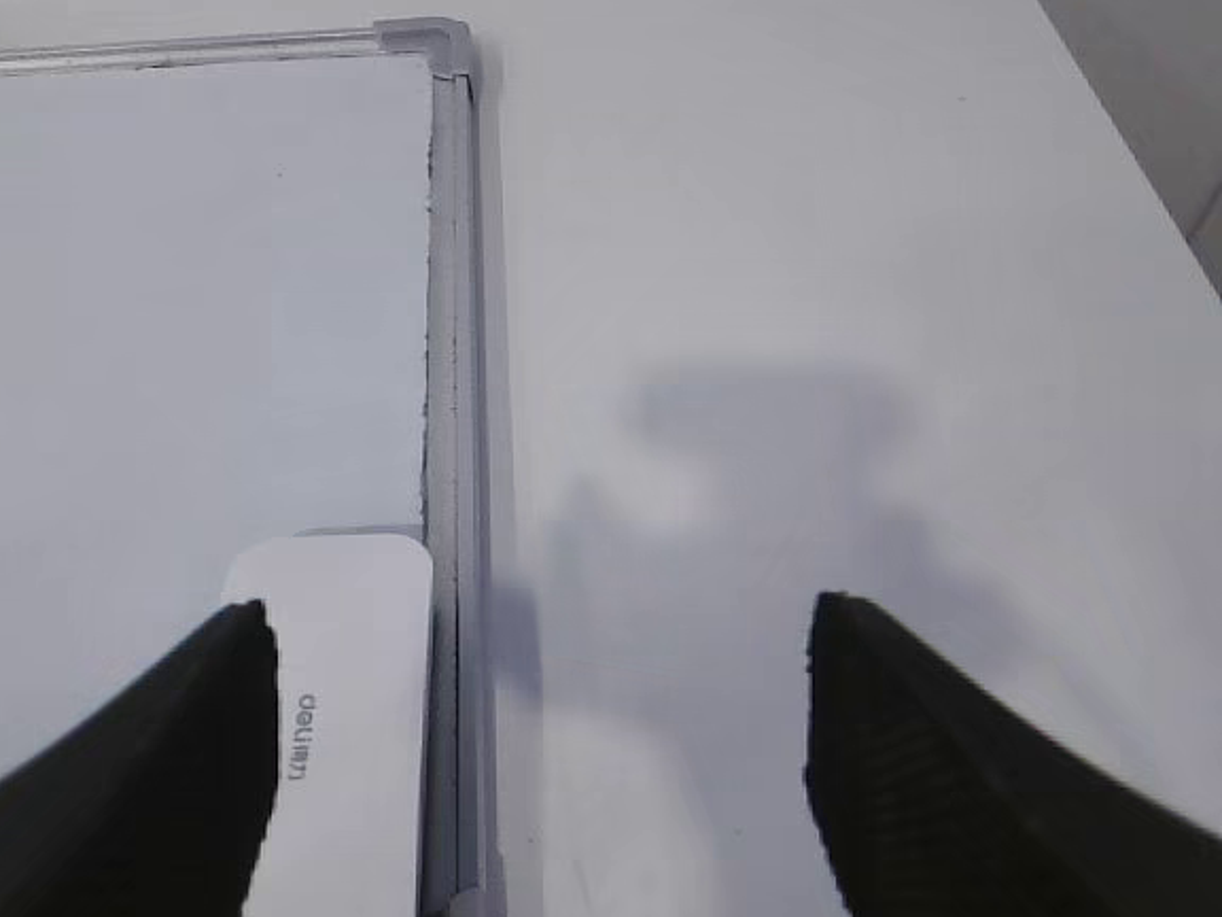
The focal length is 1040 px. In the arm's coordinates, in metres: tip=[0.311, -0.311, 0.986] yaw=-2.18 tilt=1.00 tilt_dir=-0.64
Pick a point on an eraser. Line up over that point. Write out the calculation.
Eraser: pixel (338, 722)
Going straight down, the gripper lands at: (495, 912)
Gap right in the picture ≈ -0.041 m
Gap up in the picture ≈ 0.042 m
Picture right, in the arm's axes = (cos(yaw), sin(yaw)) = (cos(-2.18), sin(-2.18)) = (-0.572, -0.820)
Picture up, in the arm's axes = (-sin(yaw), cos(yaw)) = (0.820, -0.572)
Move = gap right * picture right + gap up * picture up = -0.041 * (-0.572, -0.820) + 0.042 * (0.820, -0.572) = (0.058, 0.010) m
Goal = tip + move = (0.311, -0.311) + (0.058, 0.010) = (0.369, -0.301) m
Distance to move = sqrt(0.058^2 + 0.010^2) = 0.059 m
Lined up already (within 0.02 m)? 0.059 >= 0.02, so no
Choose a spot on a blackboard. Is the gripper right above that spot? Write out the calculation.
Blackboard: pixel (455, 293)
Going straight down, the gripper lands at: (495, 912)
Gap right in the picture ≈ -0.017 m
Gap up in the picture ≈ 0.226 m
Picture right, in the arm's axes = (cos(yaw), sin(yaw)) = (cos(-2.18), sin(-2.18)) = (-0.572, -0.820)
Picture up, in the arm's axes = (-sin(yaw), cos(yaw)) = (0.820, -0.572)
Move = gap right * picture right + gap up * picture up = -0.017 * (-0.572, -0.820) + 0.226 * (0.820, -0.572) = (0.195, -0.115) m
Goal = tip + move = (0.311, -0.311) + (0.195, -0.115) = (0.506, -0.426) m
Distance to move = sqrt(0.195^2 + (-0.115)^2) = 0.226 m
Lined up (within 0.02 m)? 0.226 >= 0.02, so no
